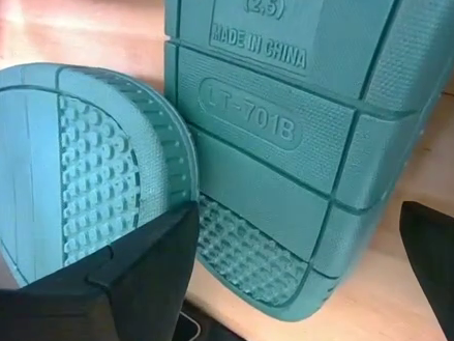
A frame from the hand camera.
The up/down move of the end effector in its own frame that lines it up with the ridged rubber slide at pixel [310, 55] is 5.0 centimetres up.
